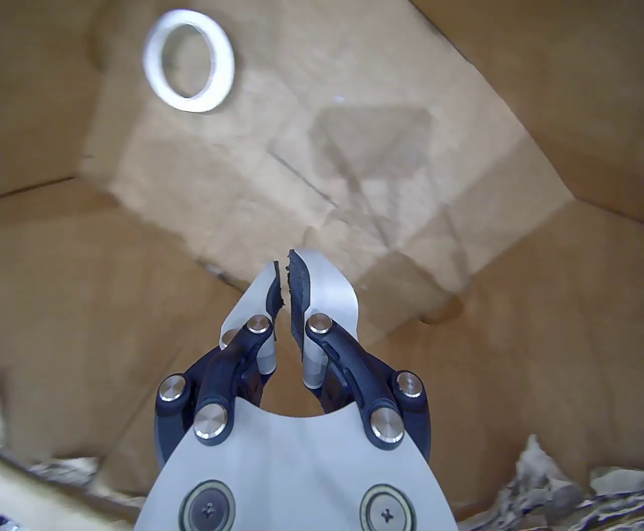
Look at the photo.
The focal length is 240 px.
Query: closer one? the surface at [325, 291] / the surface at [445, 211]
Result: surface at [325, 291]
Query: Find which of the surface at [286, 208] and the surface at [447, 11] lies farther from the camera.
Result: surface at [286, 208]
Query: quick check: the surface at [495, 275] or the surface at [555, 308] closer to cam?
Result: surface at [555, 308]
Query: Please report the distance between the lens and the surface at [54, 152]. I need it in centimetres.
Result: 14.8
